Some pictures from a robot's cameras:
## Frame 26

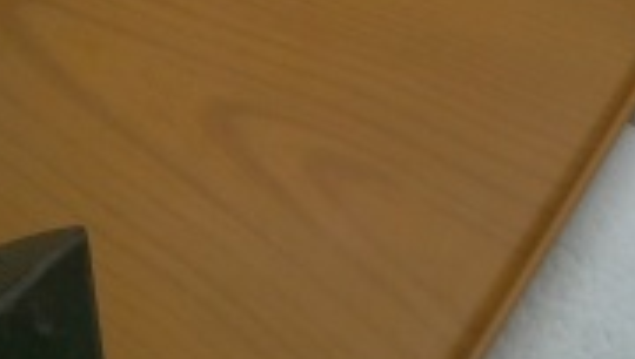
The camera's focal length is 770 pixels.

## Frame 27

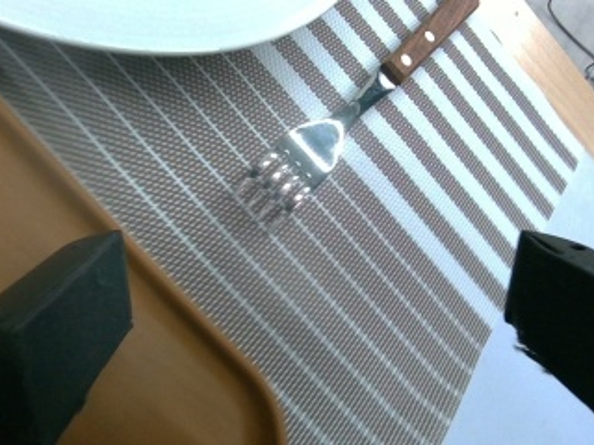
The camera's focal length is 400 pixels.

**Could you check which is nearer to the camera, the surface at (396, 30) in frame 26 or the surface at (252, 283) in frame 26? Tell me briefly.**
The surface at (252, 283) in frame 26 is nearer.

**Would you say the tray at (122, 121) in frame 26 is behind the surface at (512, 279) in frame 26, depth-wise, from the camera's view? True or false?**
true

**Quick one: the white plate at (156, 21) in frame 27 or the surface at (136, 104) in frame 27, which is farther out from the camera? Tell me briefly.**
My answer is the surface at (136, 104) in frame 27.

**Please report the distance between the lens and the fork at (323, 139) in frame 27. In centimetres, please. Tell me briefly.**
It's 16.8 centimetres away.

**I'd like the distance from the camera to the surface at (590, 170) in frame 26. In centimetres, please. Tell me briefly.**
It's 19.8 centimetres away.

